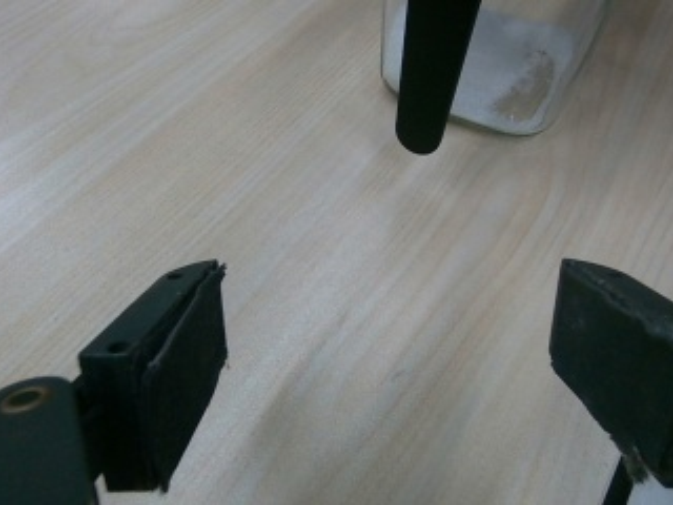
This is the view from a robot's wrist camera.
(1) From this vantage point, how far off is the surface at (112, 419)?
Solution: approximately 6.5 cm
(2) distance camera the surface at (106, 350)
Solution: approximately 6.5 cm
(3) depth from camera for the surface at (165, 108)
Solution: approximately 19.1 cm
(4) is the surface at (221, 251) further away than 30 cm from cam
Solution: no
